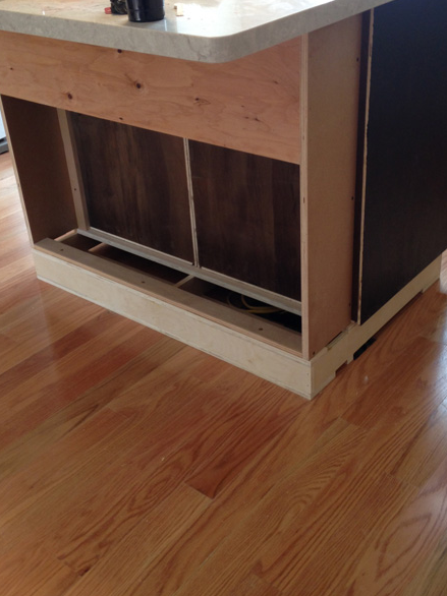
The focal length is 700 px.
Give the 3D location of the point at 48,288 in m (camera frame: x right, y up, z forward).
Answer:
(-0.52, 0.03, 2.08)

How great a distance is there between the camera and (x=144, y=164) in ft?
6.09

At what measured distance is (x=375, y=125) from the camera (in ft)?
4.60

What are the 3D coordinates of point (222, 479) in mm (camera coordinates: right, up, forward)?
(-2, -359, 1407)

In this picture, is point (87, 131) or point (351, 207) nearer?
point (351, 207)

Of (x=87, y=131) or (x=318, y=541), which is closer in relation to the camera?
(x=318, y=541)

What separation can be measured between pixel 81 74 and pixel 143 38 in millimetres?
585

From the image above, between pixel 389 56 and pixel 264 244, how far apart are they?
533 mm

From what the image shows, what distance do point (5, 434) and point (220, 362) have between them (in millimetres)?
522

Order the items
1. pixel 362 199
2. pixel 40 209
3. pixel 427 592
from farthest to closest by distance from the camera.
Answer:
1. pixel 40 209
2. pixel 362 199
3. pixel 427 592

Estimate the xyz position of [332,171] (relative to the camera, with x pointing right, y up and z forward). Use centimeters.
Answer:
(22, 25, 139)

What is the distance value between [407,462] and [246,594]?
43 centimetres

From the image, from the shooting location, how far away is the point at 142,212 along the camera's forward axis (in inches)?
77.3

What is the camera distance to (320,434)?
1.50 metres

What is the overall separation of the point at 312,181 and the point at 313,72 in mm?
210

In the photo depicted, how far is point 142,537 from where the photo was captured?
4.26 ft

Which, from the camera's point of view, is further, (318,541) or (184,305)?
(184,305)

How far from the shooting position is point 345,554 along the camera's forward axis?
4.08 feet

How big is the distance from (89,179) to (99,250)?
240 millimetres

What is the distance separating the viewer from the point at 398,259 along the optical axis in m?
1.69

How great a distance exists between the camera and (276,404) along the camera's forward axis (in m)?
1.59

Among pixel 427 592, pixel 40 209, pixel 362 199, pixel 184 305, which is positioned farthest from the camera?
pixel 40 209

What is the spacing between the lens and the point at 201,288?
1.88 metres
